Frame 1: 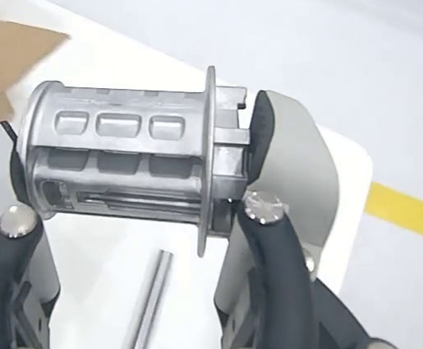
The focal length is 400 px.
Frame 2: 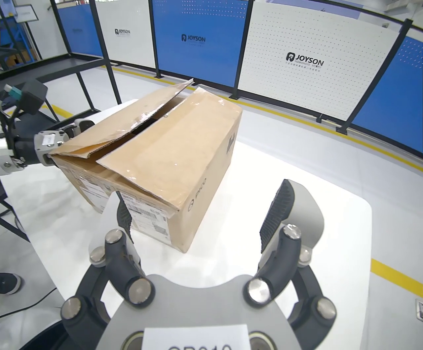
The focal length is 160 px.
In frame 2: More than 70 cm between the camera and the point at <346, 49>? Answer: yes
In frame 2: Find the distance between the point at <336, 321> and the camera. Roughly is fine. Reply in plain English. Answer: Approximately 24 cm.
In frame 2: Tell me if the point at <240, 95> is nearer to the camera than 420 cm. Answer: yes
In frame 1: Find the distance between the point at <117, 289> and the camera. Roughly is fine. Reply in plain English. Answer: Maybe 38 cm.
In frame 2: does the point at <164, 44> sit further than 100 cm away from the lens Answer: yes
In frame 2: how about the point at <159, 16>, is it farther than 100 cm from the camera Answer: yes
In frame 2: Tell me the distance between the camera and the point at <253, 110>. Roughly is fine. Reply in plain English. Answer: Maybe 211 cm.
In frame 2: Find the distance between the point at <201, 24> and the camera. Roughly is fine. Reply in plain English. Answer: Somewhere near 195 cm.
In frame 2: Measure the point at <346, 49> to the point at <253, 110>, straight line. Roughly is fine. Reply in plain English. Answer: It's about 115 cm.
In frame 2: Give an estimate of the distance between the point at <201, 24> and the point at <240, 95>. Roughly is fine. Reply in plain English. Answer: approx 106 cm
